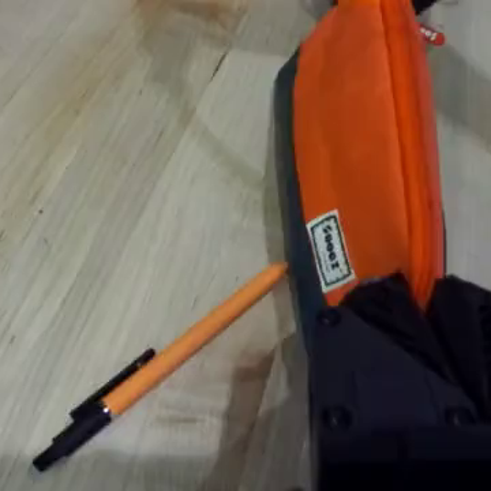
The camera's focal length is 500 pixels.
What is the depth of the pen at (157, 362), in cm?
22.4
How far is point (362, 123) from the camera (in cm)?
21.5
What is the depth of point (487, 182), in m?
0.352
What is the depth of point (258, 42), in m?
0.348
